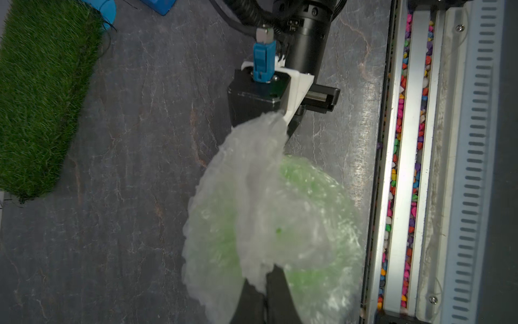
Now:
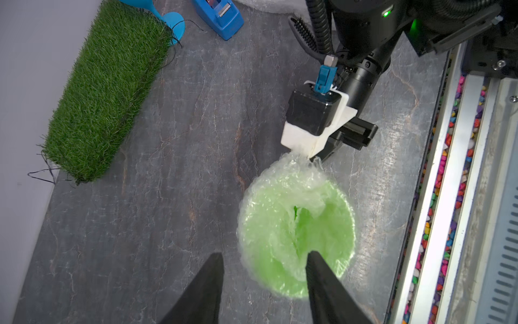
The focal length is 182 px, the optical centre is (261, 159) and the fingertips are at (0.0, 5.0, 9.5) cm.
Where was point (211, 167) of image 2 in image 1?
[169, 156]
